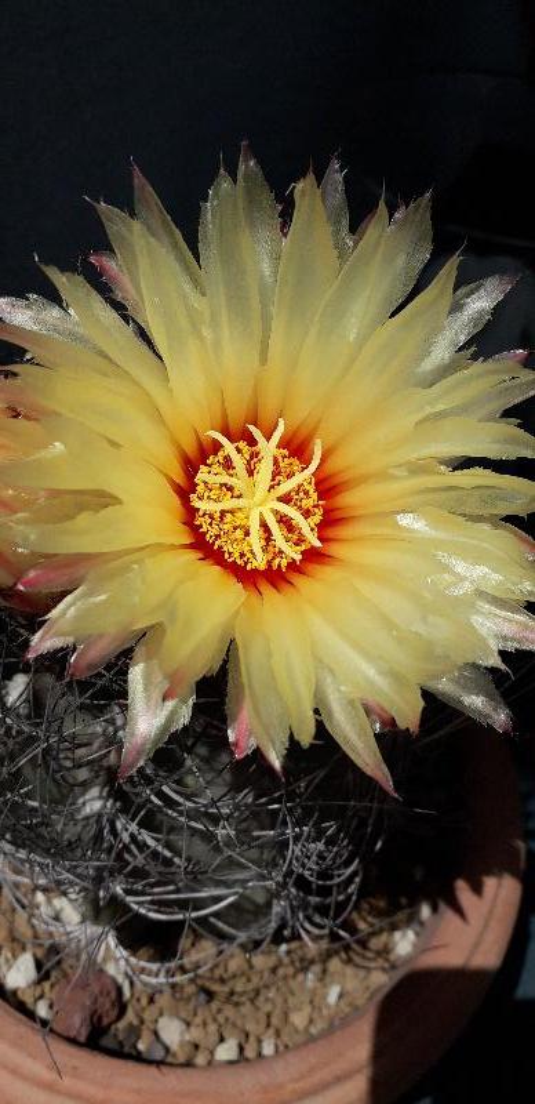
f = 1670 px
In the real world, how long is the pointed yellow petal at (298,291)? About 0.031 meters
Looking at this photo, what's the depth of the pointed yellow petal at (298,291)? About 0.207 meters
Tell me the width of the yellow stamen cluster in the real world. About 0.017 meters
